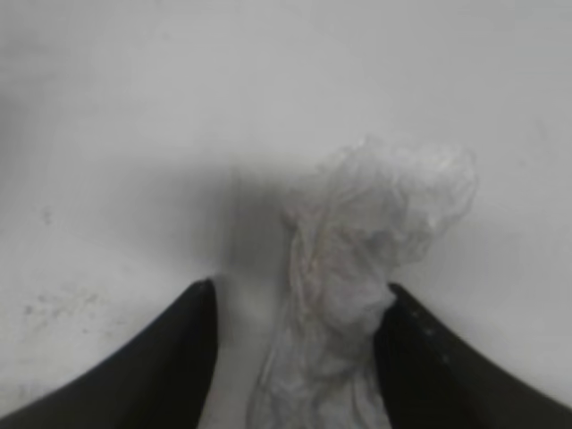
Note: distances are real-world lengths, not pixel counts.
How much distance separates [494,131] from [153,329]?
14.4 cm

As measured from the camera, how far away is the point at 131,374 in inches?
3.01

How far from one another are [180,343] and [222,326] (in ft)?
0.187

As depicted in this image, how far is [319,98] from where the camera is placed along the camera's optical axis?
17.2 cm

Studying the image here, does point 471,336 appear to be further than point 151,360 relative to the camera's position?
Yes

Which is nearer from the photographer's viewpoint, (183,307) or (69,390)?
(69,390)

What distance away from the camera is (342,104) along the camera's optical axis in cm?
17.1

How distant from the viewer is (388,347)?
0.354 ft

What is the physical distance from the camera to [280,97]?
171mm

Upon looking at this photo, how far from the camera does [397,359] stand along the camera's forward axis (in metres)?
0.101

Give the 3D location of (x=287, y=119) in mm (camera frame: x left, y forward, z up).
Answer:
(0, 168, 31)

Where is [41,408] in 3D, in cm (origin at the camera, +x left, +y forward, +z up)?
(3.6, 6.5, -3.1)

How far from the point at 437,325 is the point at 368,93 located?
0.105 metres

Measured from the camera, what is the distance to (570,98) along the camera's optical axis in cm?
17.9

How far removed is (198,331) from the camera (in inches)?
4.02

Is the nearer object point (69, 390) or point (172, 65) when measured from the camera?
point (69, 390)

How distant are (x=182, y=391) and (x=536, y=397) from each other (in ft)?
0.214
